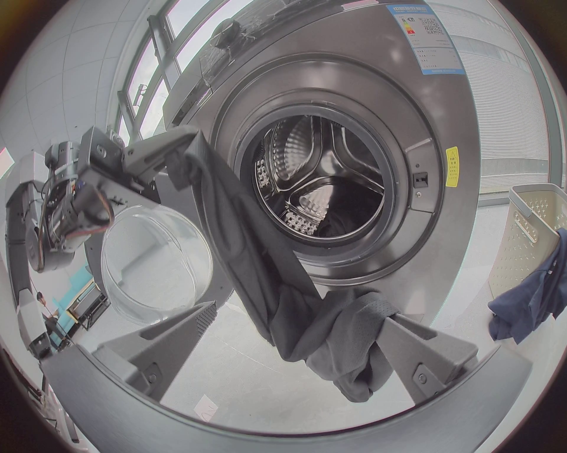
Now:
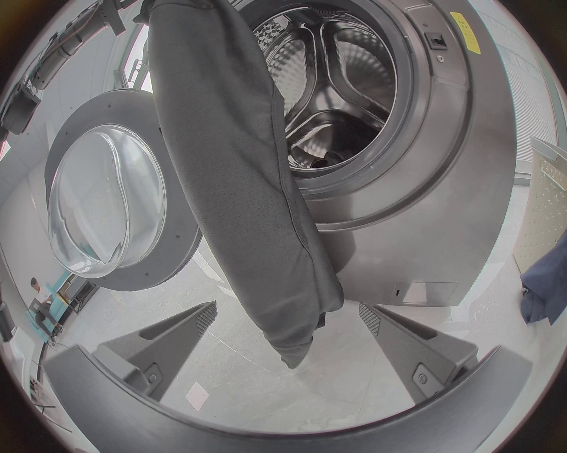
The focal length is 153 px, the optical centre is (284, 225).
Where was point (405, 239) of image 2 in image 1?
[380, 291]
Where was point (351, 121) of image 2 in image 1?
[350, 183]
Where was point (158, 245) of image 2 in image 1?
[205, 294]
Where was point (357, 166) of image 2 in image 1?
[349, 255]
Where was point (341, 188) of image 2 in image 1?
[339, 264]
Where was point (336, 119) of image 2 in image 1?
[337, 181]
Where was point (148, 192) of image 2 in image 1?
[200, 261]
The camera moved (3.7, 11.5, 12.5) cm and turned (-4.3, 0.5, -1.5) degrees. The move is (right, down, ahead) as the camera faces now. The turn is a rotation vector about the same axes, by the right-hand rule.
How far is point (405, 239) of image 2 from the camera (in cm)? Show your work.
Match in image 1: (380, 291)
Lens distortion: too large to triangulate
Estimated depth: about 19.1 cm
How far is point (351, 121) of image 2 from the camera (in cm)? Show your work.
Match in image 1: (350, 183)
Lens distortion: too large to triangulate
Estimated depth: about 35.5 cm
